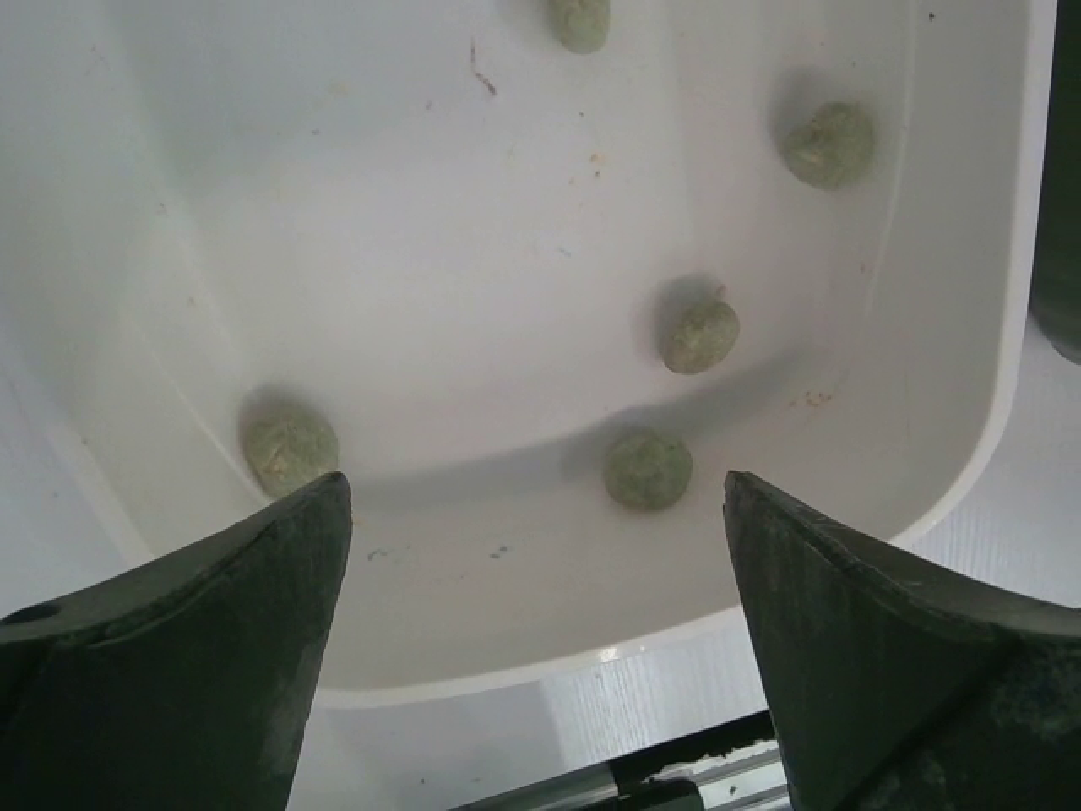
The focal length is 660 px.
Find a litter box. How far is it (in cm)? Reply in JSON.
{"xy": [411, 218], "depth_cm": 23.6}
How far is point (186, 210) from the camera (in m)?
0.224
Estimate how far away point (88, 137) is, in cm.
21.2
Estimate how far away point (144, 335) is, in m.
0.230
